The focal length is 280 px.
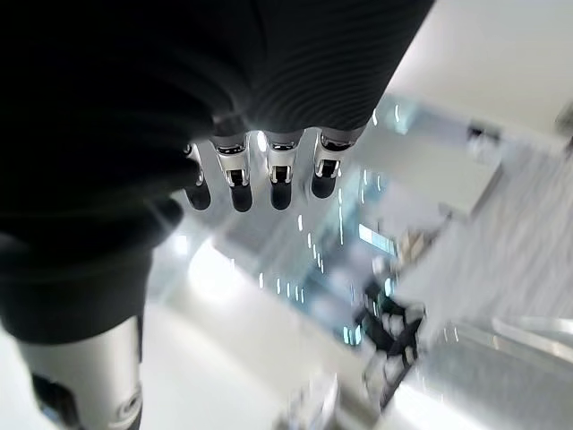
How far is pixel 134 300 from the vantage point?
0.054 meters

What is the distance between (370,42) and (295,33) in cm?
1.5

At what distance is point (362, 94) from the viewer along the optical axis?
0.064m

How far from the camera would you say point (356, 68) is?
0.182ft

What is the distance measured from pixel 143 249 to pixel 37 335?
23 mm

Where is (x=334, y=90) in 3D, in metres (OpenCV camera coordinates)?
(0.013, -0.030, 0.060)

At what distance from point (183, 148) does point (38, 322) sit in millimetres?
38

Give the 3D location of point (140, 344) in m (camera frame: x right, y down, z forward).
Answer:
(-0.029, 0.026, 0.063)

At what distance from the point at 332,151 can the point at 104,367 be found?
0.358 ft

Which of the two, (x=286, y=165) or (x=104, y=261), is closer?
(x=104, y=261)

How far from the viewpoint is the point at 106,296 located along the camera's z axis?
4.9 cm

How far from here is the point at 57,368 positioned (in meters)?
0.051

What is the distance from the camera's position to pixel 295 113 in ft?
0.227

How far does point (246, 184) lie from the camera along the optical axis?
16.2cm

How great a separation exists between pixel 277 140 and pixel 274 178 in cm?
4.3

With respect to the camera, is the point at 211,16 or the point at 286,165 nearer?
the point at 211,16

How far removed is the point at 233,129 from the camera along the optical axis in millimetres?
88

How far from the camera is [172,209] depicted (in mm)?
51

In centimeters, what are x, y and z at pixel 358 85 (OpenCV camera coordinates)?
(1.8, -3.0, 6.0)

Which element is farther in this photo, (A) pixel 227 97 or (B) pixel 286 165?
(B) pixel 286 165

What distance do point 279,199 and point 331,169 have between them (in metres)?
0.097
